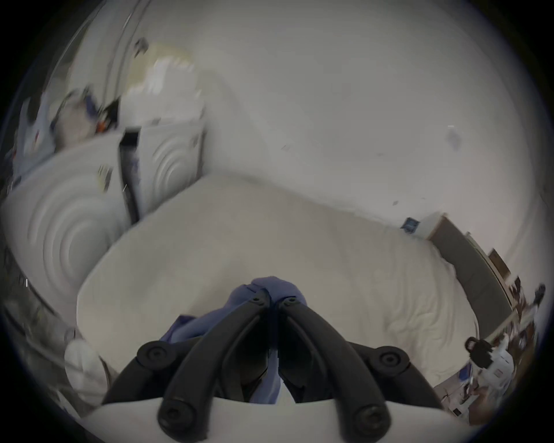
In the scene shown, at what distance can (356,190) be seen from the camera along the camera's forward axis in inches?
44.39

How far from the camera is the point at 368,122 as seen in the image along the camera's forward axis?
86.3 cm

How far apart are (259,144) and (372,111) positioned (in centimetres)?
82.6

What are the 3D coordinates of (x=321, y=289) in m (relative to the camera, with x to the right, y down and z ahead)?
(0.149, 0.227, 0.506)

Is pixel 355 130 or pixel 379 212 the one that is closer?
pixel 355 130

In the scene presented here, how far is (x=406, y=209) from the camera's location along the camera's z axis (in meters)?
1.128

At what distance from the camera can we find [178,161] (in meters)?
0.801

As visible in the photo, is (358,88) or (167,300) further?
(358,88)

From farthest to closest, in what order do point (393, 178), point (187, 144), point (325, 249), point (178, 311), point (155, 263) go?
point (393, 178) → point (187, 144) → point (325, 249) → point (155, 263) → point (178, 311)

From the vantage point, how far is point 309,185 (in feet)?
3.818

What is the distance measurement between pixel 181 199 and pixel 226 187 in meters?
0.279

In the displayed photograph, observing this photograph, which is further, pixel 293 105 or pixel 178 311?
pixel 293 105

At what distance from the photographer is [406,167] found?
3.140ft

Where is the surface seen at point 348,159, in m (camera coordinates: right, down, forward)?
(0.495, -0.438, 1.024)

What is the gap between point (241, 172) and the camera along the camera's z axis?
1.181 m

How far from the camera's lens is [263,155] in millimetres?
1096

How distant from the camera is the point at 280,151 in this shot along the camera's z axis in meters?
1.070

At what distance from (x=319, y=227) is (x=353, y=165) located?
57.9 centimetres

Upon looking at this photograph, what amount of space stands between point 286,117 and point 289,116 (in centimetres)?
2.3

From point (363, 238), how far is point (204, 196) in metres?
0.903

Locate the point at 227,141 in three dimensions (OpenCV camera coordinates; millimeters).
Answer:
(-365, -589, 1071)

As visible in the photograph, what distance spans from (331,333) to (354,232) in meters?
0.928

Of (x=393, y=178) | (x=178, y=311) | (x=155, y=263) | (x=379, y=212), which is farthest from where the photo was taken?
(x=379, y=212)
